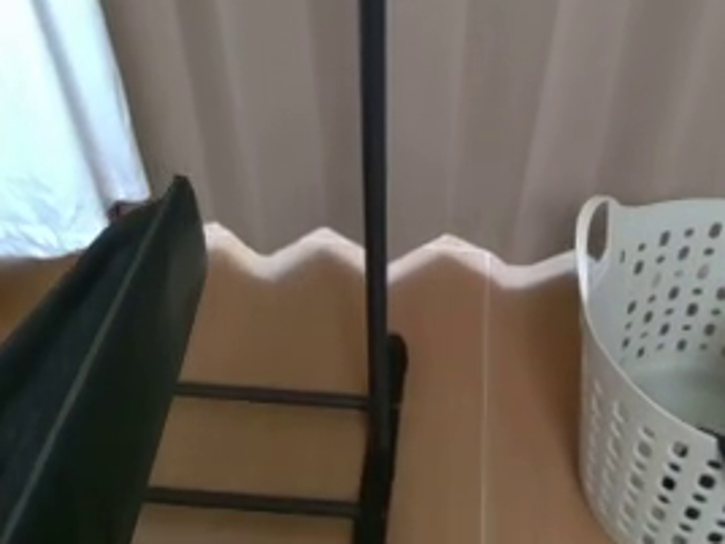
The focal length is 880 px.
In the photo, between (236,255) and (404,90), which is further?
(236,255)

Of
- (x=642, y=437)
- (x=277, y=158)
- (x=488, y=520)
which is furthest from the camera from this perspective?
(x=277, y=158)

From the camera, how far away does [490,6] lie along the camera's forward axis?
1100mm

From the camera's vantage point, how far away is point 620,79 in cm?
113.2

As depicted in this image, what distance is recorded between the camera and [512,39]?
3.641ft

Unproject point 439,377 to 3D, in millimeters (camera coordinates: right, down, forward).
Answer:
(114, 149, 1251)

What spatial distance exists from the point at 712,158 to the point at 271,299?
0.675 meters

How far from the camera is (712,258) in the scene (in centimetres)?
107.1

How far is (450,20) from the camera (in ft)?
3.702

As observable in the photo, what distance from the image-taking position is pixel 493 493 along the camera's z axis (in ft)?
3.662

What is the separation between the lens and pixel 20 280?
1385mm

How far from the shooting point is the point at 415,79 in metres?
1.172

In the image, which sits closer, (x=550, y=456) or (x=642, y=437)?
(x=642, y=437)

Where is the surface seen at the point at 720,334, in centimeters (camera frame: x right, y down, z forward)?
(48.4, 8.4, 114.6)

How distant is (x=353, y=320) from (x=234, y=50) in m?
0.428

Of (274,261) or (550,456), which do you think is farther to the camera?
(274,261)

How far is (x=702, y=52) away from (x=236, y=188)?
666 mm

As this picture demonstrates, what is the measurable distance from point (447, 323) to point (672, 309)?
1.123 ft

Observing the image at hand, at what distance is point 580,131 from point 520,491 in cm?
48.7

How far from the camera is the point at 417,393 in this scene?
1.231m

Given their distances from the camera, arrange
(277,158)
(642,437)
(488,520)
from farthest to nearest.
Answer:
(277,158), (488,520), (642,437)

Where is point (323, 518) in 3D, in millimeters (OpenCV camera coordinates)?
(-44, 301, 1100)

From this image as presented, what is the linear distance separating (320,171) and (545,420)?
0.492 meters
